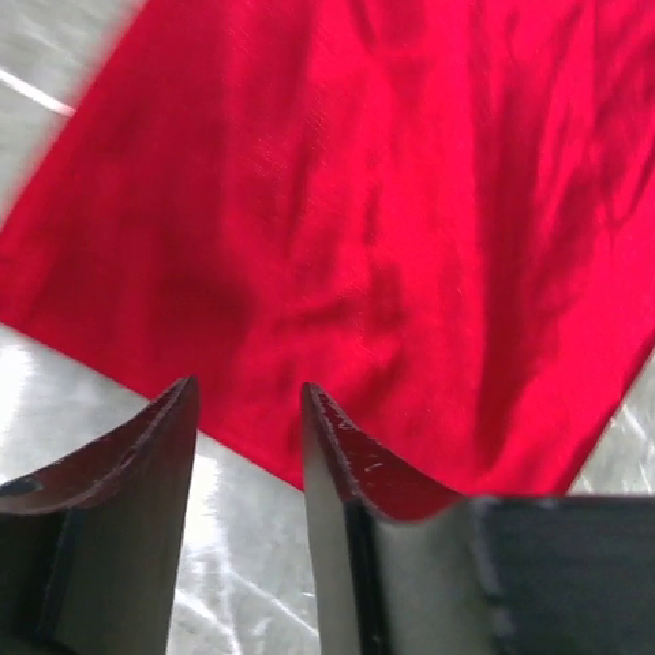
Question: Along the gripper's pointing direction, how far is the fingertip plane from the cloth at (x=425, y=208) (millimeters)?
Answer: 82 mm

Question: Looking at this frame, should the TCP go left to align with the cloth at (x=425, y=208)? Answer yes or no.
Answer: no

